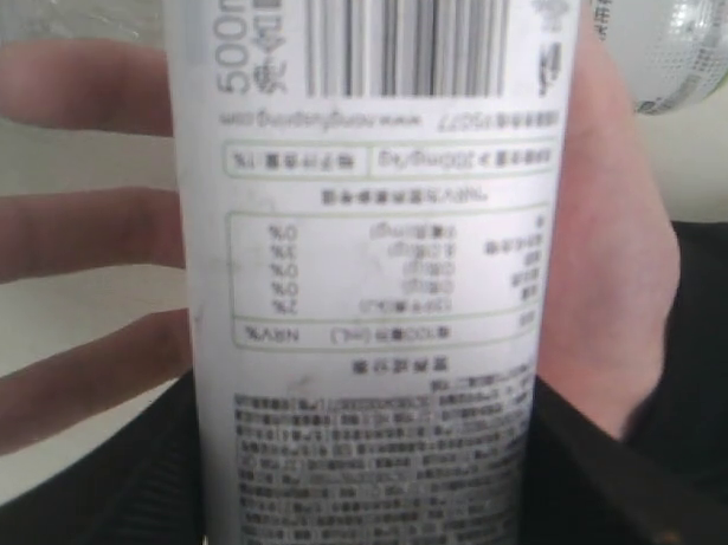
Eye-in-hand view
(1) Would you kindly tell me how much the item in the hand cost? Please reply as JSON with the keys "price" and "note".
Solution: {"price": null, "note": "The price can't be told from the photo."}
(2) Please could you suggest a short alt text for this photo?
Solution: Hand holding an upside-down labelled bottle
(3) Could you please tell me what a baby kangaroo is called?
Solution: A baby kangaroo is called a joey.
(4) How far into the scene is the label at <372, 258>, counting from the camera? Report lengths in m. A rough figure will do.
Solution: 0.08
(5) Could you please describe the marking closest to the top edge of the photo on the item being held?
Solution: It is a barcode made of dark vertical stripes on a white background.
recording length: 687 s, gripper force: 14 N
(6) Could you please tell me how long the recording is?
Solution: The recording is 687 seconds long.
